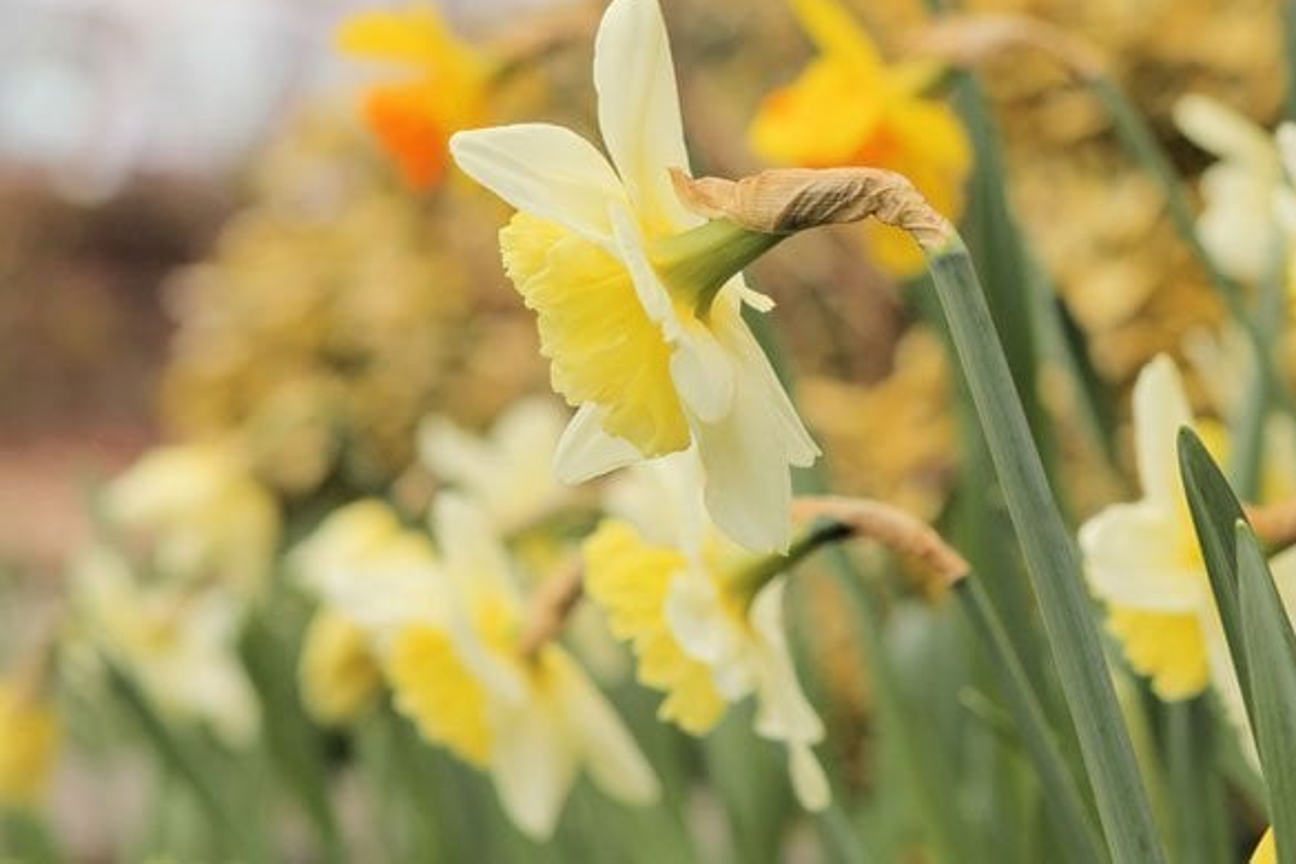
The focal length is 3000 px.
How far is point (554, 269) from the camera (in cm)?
48.6
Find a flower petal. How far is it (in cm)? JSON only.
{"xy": [641, 107], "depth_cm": 50.0}
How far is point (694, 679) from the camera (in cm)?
61.7
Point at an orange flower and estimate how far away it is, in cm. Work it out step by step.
Location: (422, 91)
Endpoints: (399, 12), (441, 180)
Span in the image = √((441 - 399)² + (180 - 12)²) = 173 px
True span ≈ 5.3 cm
Distance = focal length × true span / span in the image = 3000 × 5.3 / 173 = 91.9 cm
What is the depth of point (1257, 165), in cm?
87.7
